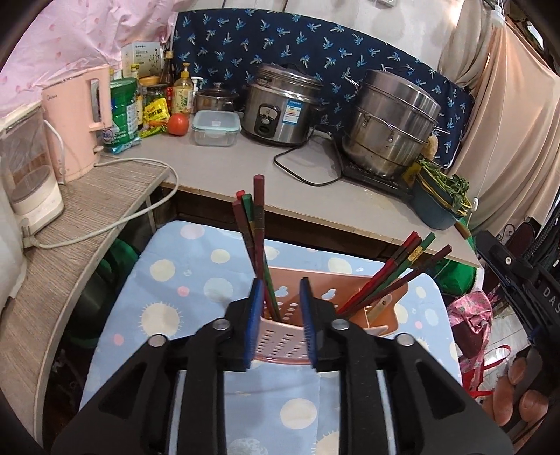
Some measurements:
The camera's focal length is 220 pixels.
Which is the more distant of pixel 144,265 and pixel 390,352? Pixel 144,265.
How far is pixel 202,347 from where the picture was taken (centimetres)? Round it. Approximately 6 centimeters.
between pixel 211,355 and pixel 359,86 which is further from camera Pixel 359,86.
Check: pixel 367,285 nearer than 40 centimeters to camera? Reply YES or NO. YES.
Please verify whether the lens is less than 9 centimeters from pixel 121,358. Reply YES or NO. NO.
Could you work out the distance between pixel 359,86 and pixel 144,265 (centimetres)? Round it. Approximately 73 centimeters.
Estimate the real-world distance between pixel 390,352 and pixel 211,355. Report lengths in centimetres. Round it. Approximately 6 centimeters.
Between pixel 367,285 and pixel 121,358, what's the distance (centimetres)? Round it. Approximately 34 centimeters.
